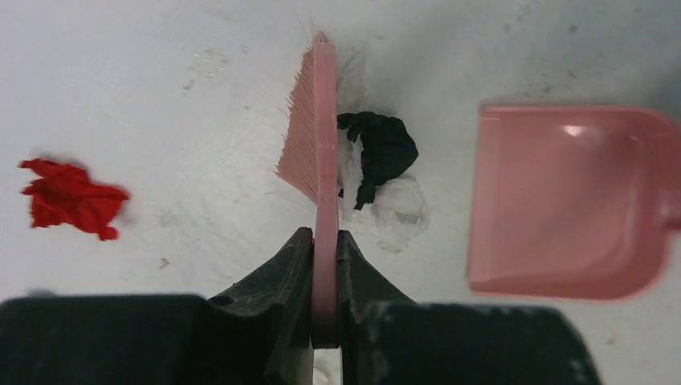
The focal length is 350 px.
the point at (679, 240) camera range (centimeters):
27.7
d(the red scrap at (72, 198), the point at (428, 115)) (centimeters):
26.3
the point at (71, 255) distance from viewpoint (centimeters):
27.5
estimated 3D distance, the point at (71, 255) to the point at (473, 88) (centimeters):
33.4
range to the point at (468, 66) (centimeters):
23.8
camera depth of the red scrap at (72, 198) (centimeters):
24.8
